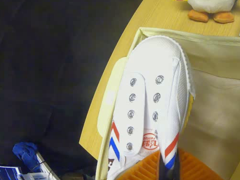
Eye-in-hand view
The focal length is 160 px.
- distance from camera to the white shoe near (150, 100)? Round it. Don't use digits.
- Thirteen centimetres
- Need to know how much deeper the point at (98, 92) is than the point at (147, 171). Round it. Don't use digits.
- Forty centimetres
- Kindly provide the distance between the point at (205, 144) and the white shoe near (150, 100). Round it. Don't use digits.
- Twenty-one centimetres
